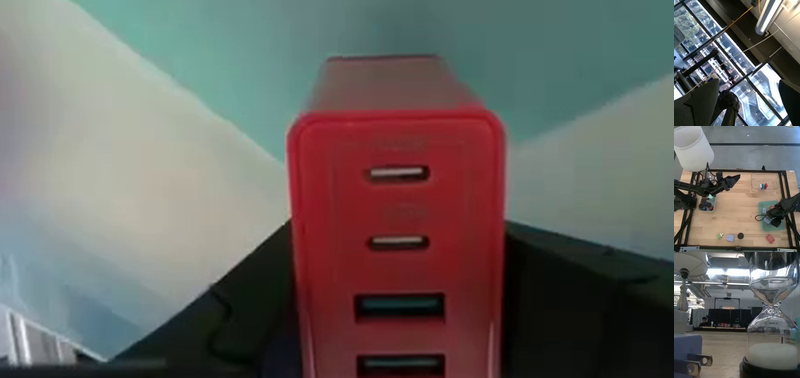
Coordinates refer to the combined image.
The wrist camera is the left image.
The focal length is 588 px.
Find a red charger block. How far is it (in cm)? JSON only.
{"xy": [396, 227], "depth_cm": 7.7}
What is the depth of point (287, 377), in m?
0.074
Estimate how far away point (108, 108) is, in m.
0.171
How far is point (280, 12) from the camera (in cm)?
13.1
